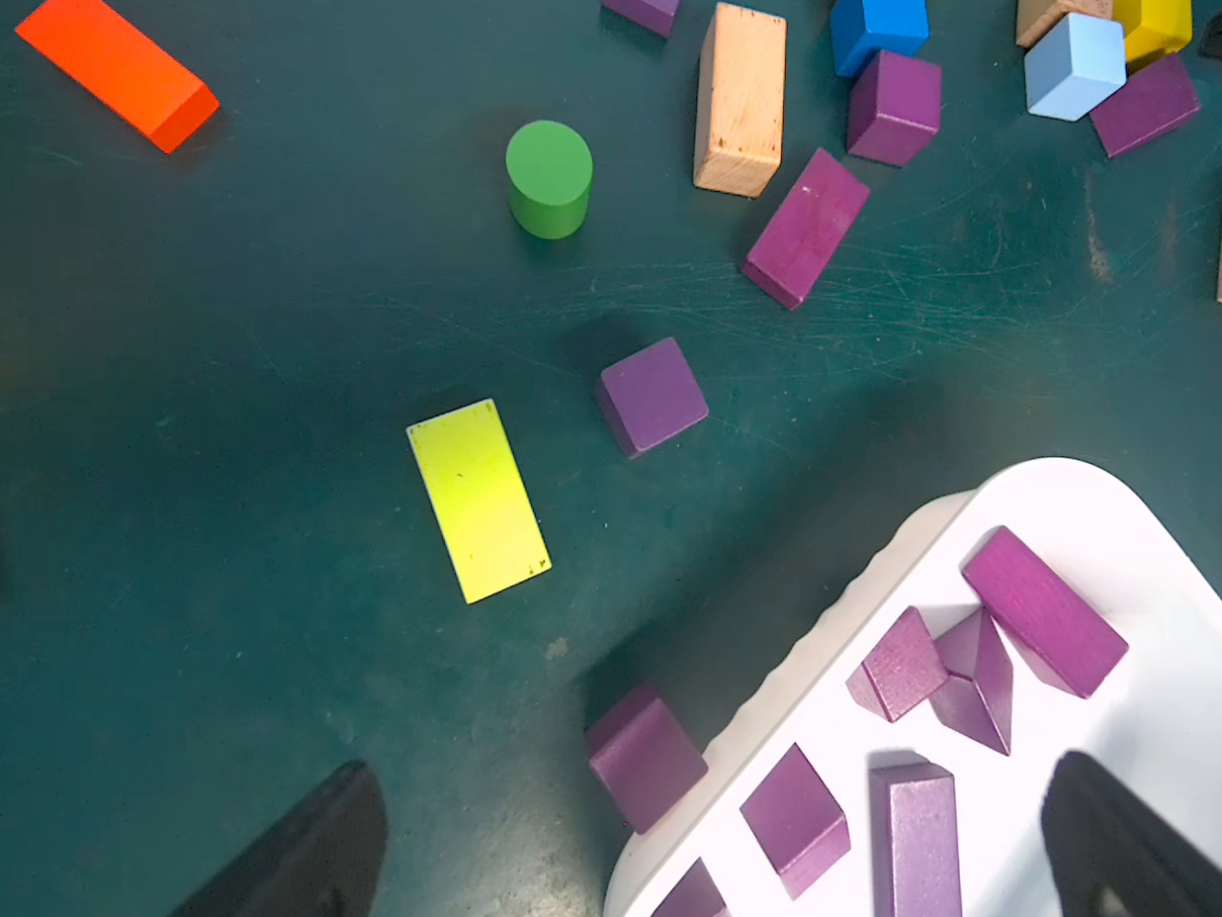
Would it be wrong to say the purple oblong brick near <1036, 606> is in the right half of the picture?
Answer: no
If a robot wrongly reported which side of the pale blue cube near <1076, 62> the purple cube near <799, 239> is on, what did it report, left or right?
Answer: right
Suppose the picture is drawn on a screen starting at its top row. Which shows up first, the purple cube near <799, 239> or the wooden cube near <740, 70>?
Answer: the wooden cube
